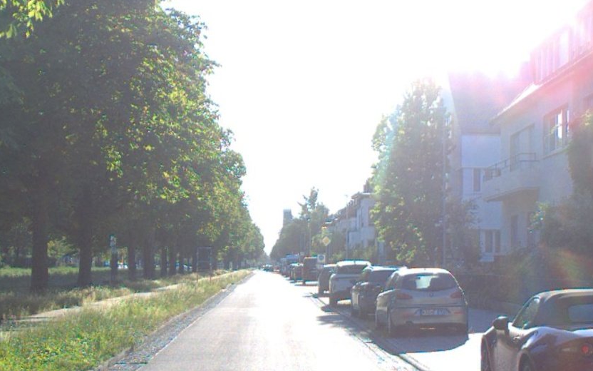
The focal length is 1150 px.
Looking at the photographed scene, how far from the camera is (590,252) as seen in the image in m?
26.7

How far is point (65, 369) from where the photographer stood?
601 inches

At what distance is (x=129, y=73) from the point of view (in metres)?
29.0

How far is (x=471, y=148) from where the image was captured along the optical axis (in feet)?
188

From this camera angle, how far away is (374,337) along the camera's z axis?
24.2 meters

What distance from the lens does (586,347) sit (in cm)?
1081

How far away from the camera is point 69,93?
93.3 ft

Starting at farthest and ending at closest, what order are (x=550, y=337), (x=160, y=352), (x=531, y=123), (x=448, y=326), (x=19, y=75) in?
(x=531, y=123), (x=19, y=75), (x=448, y=326), (x=160, y=352), (x=550, y=337)

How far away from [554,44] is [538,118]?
10.5 feet

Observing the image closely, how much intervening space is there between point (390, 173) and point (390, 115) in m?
3.02

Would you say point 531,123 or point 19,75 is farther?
point 531,123

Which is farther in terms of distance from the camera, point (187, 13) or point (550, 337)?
point (187, 13)

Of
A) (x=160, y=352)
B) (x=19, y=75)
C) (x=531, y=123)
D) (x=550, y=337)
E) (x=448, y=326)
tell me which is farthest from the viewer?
(x=531, y=123)

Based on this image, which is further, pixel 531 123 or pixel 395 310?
pixel 531 123

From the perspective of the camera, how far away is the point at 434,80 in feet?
190

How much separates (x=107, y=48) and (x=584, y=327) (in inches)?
774

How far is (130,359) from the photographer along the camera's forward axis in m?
19.3

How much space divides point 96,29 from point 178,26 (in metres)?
4.87

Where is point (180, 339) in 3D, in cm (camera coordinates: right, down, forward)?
(-236, 298, 2326)

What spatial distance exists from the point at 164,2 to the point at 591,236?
13.2m

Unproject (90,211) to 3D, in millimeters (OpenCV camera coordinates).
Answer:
(-9377, 1131, 52323)

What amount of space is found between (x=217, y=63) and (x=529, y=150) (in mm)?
16704

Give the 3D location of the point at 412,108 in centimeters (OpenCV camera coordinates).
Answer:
(581, -366, 5804)
